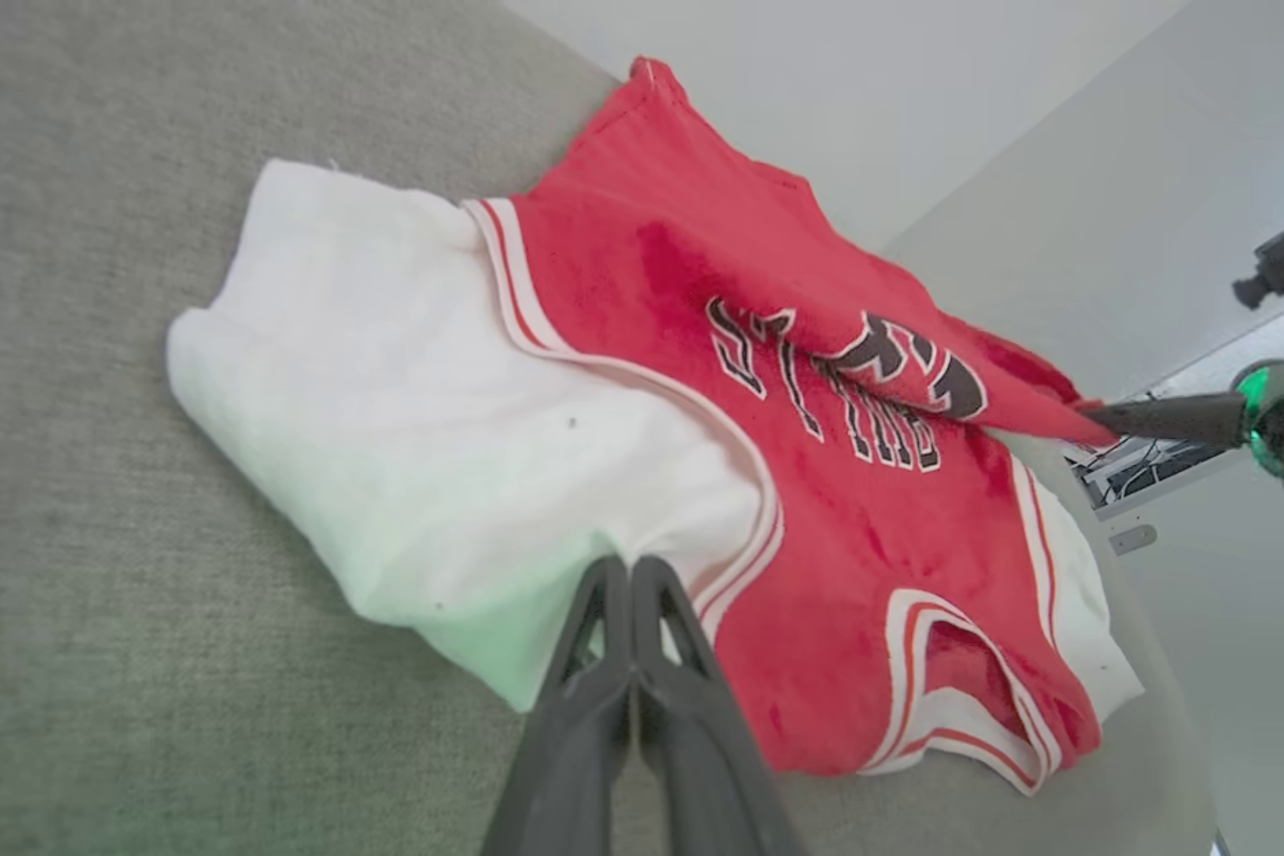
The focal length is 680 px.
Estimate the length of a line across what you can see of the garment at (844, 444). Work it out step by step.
Real span ~ 33.0 cm
Opposite edges: (625, 85), (1047, 776)
Apparent span = sqrt((1047 - 625)**2 + (776 - 85)**2) = 810 px
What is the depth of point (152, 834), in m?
0.100
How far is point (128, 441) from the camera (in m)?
0.118
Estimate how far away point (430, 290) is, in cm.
16.1
